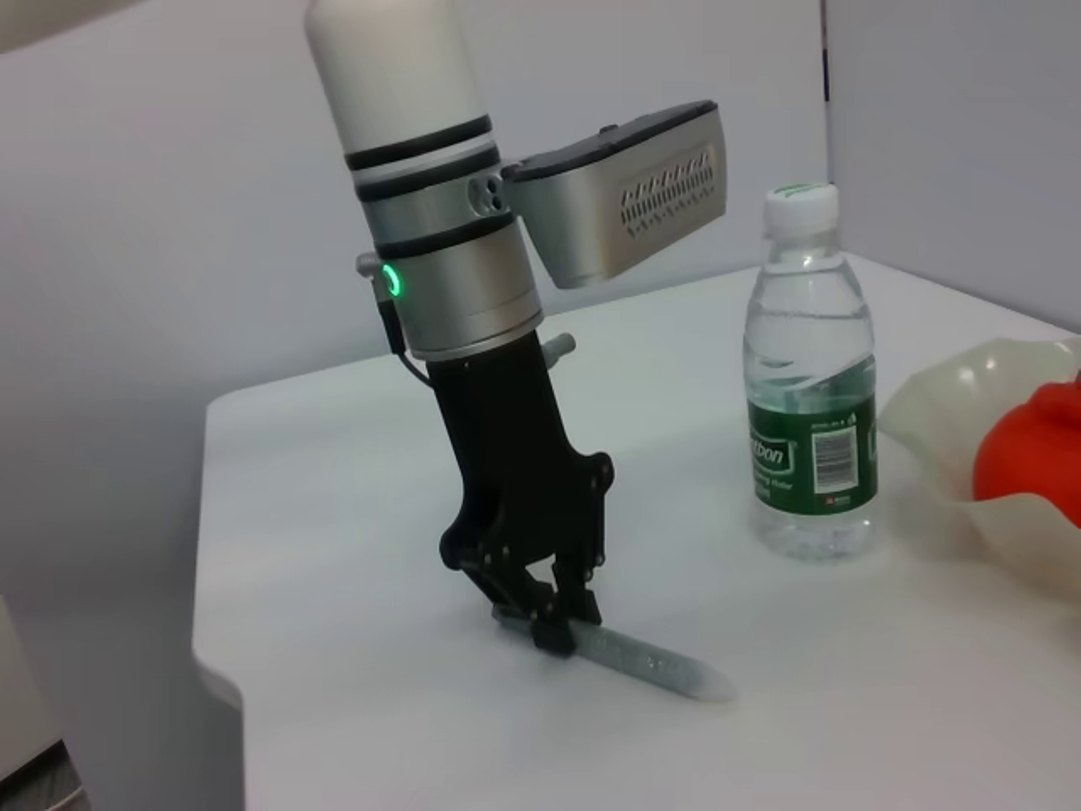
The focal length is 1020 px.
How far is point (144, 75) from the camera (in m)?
0.786
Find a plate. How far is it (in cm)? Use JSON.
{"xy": [972, 446], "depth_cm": 53.3}
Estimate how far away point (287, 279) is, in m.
0.870
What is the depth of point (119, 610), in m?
0.922
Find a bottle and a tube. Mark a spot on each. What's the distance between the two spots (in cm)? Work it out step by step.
Bottle: at (811, 408), depth ≈ 46.5 cm
Tube: at (651, 664), depth ≈ 43.4 cm
Offset in the image plane ≈ 13.3 cm
Depth offset = 46.5 − 43.4 = 3.1 cm
Straight-line distance = √(offset in the image plane² + depth offset²) = √(13.3² + 3.1²) = 13.7 cm
